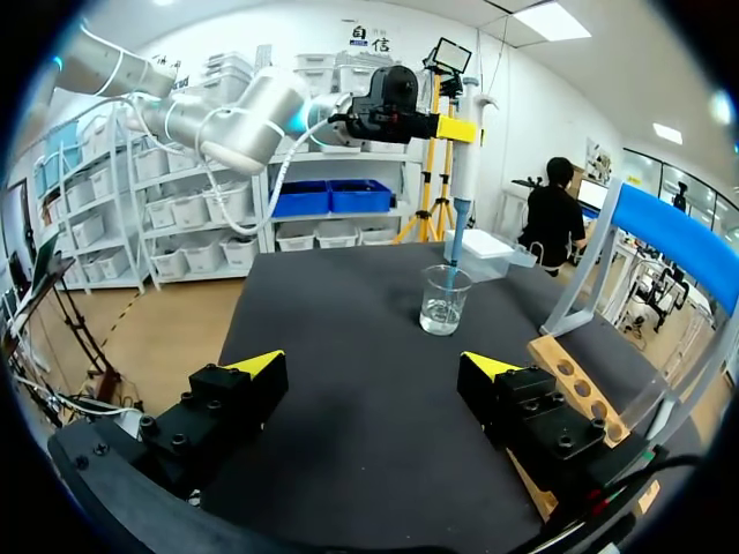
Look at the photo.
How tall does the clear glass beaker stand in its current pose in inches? 3 inches.
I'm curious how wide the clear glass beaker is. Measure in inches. 2 inches.
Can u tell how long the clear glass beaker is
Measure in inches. 4 inches.
